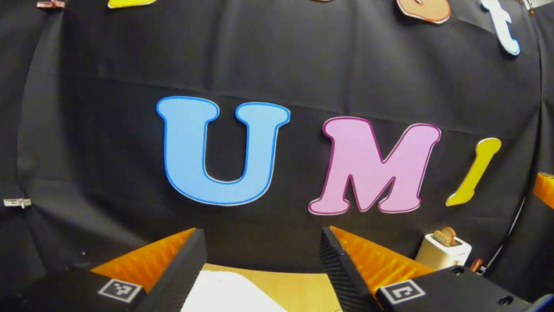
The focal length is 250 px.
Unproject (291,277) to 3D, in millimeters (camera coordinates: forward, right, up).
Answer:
(740, 50, -457)

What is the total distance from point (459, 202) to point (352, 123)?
1.639 feet

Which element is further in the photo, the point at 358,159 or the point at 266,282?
the point at 266,282

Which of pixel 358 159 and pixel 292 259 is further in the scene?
pixel 292 259

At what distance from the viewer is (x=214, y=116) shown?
579 millimetres

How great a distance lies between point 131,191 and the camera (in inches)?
24.52

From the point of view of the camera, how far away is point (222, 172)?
609 millimetres

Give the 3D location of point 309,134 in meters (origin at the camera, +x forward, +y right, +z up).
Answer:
(0.595, 0.077, 0.058)

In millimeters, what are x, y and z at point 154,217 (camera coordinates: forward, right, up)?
(648, -348, -215)

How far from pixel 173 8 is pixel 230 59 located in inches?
9.70

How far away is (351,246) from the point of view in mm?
114

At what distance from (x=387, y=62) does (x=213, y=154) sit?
1.680 feet

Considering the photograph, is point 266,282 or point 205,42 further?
point 266,282

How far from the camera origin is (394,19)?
0.534 meters

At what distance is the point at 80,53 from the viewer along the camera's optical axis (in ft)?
1.724

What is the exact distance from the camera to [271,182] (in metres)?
0.621

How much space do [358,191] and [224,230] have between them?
0.377 m

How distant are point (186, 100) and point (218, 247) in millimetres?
481

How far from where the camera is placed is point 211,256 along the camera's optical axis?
0.698m

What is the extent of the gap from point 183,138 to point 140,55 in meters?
0.281

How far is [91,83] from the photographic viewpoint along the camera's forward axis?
1.794 ft
